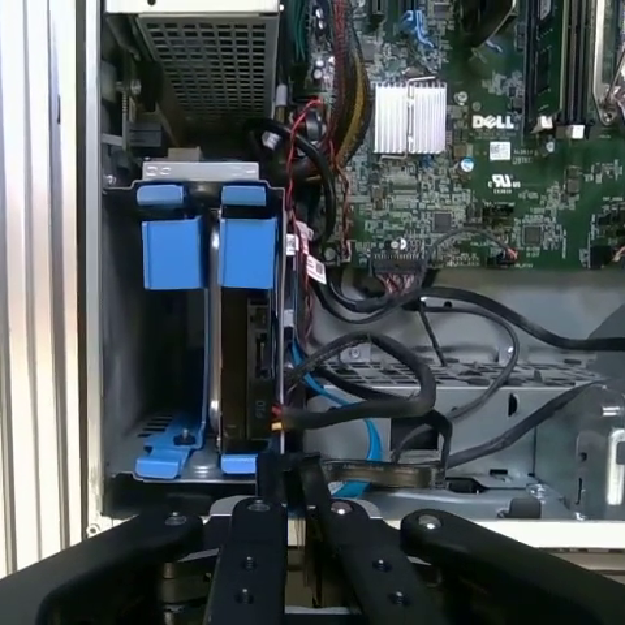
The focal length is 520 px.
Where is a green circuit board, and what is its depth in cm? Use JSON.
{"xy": [567, 201], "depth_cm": 32.6}
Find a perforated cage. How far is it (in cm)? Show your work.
Position in the image: (216, 61)
Edges: (163, 71), (274, 71)
Size in pixels = 274 - 163 = 111 px
Physical size ≈ 4.9 cm
Distance = focal length · physical size / size in pixels = 520 · 4.9 / 111 = 23.0 cm
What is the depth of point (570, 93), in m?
0.303
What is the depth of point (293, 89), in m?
0.322
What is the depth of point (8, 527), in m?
0.354
